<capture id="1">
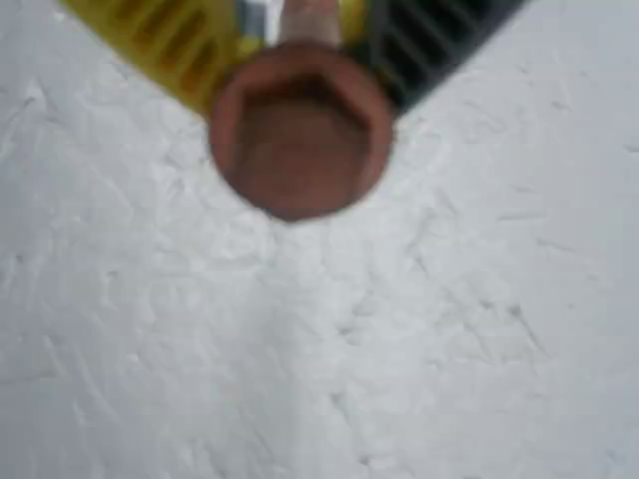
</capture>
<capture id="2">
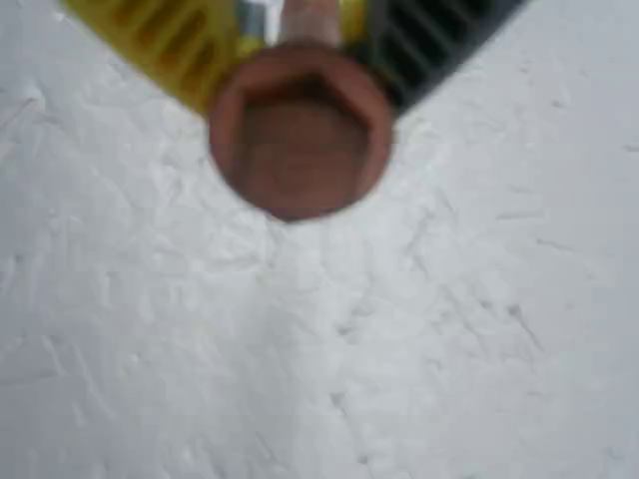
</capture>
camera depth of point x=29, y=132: 21 centimetres
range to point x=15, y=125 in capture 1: 21 centimetres
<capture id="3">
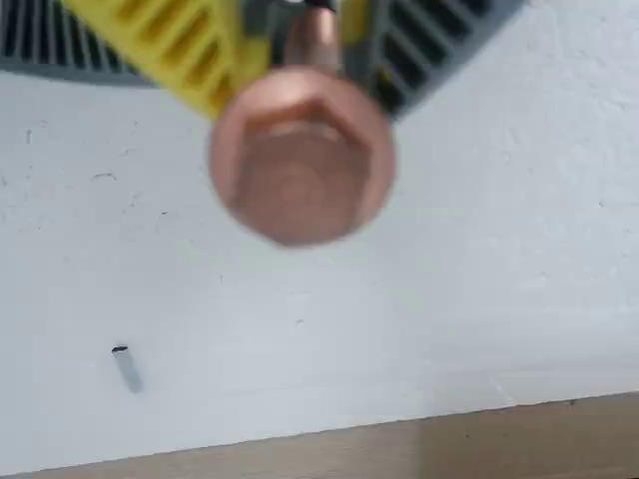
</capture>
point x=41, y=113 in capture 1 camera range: 20 centimetres
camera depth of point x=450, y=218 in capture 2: 20 centimetres
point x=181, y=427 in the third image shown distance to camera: 30 centimetres
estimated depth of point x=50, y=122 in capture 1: 21 centimetres
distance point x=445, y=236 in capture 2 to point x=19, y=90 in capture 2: 20 centimetres
